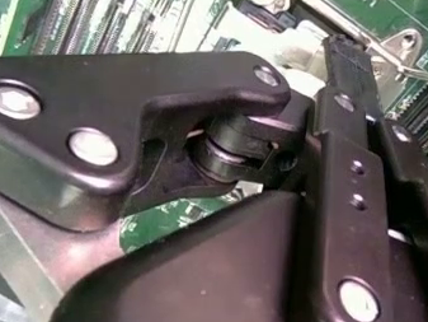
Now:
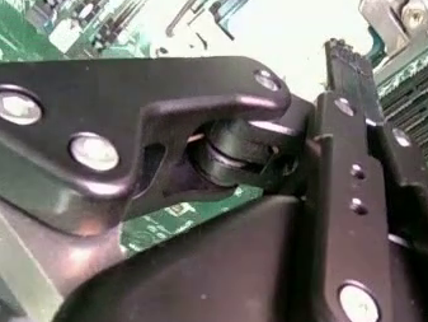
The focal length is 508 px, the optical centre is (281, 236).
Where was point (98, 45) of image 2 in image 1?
hidden
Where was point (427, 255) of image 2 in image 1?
on the gripper
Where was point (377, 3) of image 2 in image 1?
hidden
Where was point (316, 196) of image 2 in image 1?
on the gripper
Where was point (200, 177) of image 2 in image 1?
on the gripper
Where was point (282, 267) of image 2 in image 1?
on the gripper
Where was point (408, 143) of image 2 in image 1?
on the gripper
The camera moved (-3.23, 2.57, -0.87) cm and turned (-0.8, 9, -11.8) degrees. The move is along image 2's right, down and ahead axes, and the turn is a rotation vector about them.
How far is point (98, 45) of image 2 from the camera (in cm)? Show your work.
Match in image 1: hidden, so can't triangulate
Estimated depth ≈ 18.8 cm
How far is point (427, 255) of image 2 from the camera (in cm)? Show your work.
Match in image 1: it moves with the camera, so can't triangulate
Estimated depth ≈ 8.6 cm
